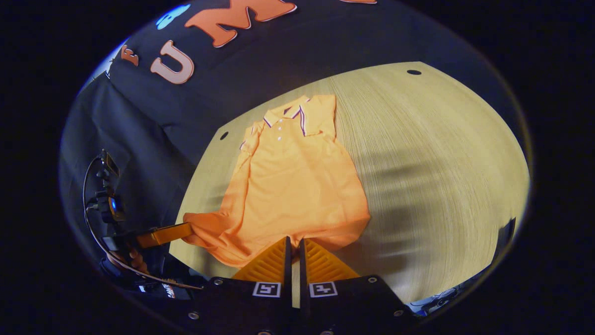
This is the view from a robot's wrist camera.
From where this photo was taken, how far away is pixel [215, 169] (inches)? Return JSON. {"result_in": 19.0}
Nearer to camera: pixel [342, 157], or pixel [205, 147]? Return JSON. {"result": "pixel [342, 157]"}
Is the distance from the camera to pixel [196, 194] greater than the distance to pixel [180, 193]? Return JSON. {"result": false}
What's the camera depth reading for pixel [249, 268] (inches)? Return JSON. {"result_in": 3.4}
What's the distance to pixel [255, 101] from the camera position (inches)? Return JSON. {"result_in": 25.8}
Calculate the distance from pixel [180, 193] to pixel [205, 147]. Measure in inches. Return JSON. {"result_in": 16.7}
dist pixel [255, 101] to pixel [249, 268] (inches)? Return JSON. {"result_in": 28.6}
